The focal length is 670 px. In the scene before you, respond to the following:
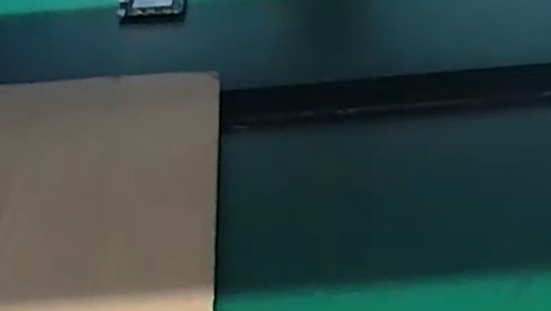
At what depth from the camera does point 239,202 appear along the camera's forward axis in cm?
45.5

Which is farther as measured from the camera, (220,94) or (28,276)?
(220,94)

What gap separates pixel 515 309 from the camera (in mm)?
386

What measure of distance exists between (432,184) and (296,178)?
10.6 centimetres

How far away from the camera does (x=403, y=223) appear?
1.524 feet

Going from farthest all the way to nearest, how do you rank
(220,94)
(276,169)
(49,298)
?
(220,94)
(276,169)
(49,298)

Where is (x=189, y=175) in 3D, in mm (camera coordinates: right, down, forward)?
(-61, 14, 474)

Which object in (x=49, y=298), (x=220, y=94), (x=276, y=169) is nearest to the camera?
(x=49, y=298)

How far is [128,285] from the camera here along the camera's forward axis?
0.409 metres

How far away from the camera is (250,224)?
1.446 feet

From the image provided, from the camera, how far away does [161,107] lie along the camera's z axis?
528mm

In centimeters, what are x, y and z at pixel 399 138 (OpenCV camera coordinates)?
(9.5, -1.3, 51.5)

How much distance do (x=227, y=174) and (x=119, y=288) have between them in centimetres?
11.4

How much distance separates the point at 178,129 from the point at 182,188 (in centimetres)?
6.1

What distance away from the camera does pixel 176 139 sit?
499mm

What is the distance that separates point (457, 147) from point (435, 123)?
26mm

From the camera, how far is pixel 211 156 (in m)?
0.489

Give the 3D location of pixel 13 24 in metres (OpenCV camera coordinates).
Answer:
(-0.369, -0.185, 0.931)

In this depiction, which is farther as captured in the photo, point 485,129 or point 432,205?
point 485,129

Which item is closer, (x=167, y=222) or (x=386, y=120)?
(x=167, y=222)

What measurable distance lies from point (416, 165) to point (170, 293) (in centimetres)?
21.2

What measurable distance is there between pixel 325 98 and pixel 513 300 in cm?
21.2

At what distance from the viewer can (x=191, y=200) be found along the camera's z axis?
459mm
